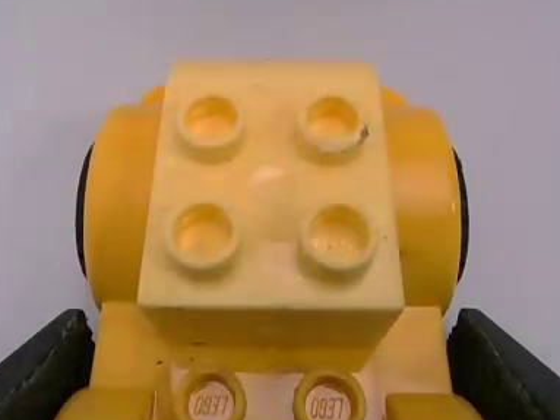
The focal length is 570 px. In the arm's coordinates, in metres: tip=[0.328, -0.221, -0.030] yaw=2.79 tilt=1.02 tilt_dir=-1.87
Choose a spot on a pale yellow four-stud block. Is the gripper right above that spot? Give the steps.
Pale yellow four-stud block: pixel (272, 185)
Where the gripper would land: (262, 346)
Offset right in the image ≈ 0.005 m
Offset up in the image ≈ 0.013 m
Image right, in the arm's axes = (cos(yaw), sin(yaw)) = (cos(2.79), sin(2.79)) = (-0.939, 0.344)
Image up, in the arm's axes = (-sin(yaw), cos(yaw)) = (-0.344, -0.939)
Move = offset right × image right + offset up × image up = 0.005 × (-0.939, 0.344) + 0.013 × (-0.344, -0.939) = (-0.009, -0.010) m
Goal = tip + move = (0.328, -0.221) + (-0.009, -0.010) = (0.319, -0.231) m
Length of the move = √((-0.009)² + (-0.010)²) = 0.013 m
Lined up (within 0.02 m)? 0.013 < 0.02, so yes
